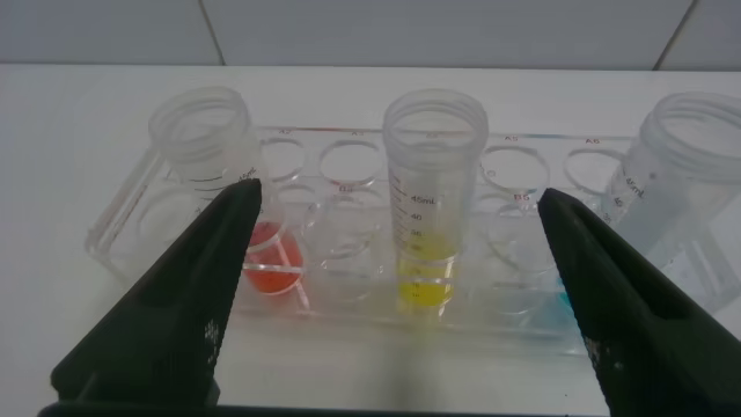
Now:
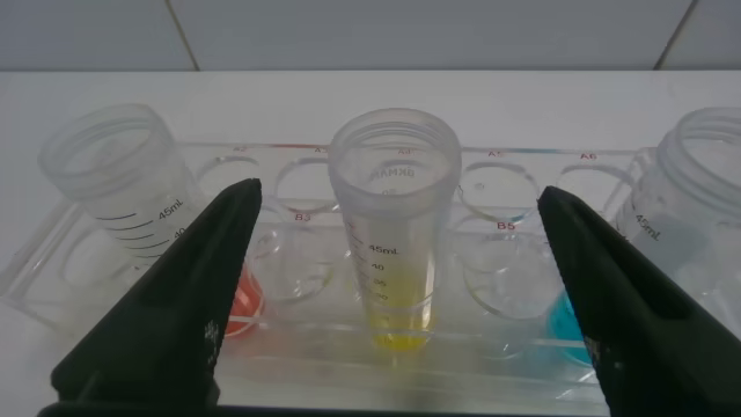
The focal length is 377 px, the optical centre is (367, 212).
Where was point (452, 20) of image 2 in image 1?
[466, 13]
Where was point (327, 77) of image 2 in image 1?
[346, 67]
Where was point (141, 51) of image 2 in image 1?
[171, 42]
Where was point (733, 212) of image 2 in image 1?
[706, 173]
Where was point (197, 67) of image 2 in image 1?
[223, 62]
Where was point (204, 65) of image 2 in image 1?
[229, 60]
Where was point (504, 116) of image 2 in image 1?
[514, 104]
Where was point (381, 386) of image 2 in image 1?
[407, 340]
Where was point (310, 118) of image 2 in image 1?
[333, 106]
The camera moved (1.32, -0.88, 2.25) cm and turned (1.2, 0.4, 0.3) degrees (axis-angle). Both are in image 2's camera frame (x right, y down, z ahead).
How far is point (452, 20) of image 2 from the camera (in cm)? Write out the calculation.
Same point in image 1: (466, 13)
Lens distortion: small
Corrected for the turn = (466, 13) rotated by (-1.2, -0.4, -0.3) degrees = (461, 23)
Disparity in x = 461 - 452 = 9 px, too small to triangulate
Estimated depth: about 29.2 cm
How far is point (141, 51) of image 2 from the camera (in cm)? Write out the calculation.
Same point in image 1: (171, 42)
Lens distortion: small
Corrected for the turn = (171, 42) rotated by (-1.2, -0.4, -0.3) degrees = (169, 52)
Disparity in x = 169 - 141 = 28 px
Pixels from centre = 169 - 367 = -198 px
Depth = (focal length * move right - pixels from centre * move ahead) / disparity = (377 * 1.32 - (-198) * 2.25) / 28 = (497.64 - (-445.5)) / 28 = 943.14 / 28 = 33.7 cm
